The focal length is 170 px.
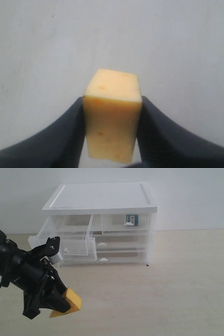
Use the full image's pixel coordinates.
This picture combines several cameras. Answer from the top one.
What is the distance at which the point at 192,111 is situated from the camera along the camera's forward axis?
0.247 metres

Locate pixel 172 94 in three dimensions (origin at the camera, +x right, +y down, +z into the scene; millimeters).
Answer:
(88, 27, 248)

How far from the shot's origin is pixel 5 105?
0.217m

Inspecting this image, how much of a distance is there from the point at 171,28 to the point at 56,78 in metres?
0.187

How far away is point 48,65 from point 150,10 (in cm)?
17.3

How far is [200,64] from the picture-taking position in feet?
0.861

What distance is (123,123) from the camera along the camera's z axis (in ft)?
0.284

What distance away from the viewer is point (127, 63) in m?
0.248

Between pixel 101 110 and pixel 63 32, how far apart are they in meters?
0.177

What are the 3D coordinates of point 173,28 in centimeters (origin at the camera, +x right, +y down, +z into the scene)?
(9.6, -7.3, 26.8)

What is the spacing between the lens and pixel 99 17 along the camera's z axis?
257 mm

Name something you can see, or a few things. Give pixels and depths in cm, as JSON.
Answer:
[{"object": "yellow sponge", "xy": [111, 133], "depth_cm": 10.8}]

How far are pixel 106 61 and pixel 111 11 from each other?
79 millimetres

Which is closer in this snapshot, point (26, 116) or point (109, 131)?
point (109, 131)

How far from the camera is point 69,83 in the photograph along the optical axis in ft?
0.762

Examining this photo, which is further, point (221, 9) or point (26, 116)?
point (221, 9)

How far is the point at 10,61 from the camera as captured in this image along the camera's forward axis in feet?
0.747

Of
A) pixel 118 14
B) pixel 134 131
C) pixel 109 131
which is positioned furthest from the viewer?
pixel 118 14
